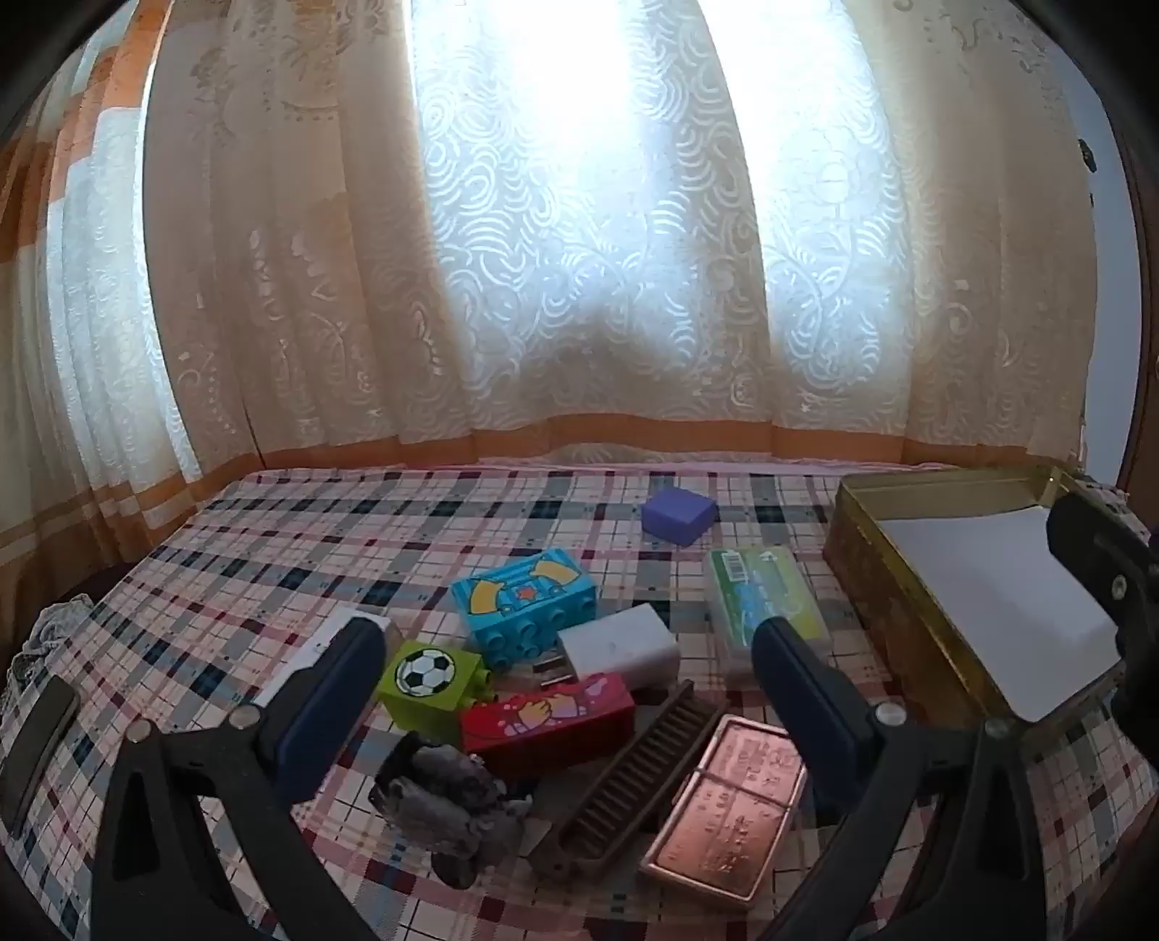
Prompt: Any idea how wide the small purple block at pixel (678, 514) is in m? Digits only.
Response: 0.05

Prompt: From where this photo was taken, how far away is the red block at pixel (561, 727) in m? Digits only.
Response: 0.14

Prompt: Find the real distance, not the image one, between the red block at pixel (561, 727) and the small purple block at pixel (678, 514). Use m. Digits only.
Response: 0.17

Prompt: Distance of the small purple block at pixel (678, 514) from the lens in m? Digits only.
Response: 0.28

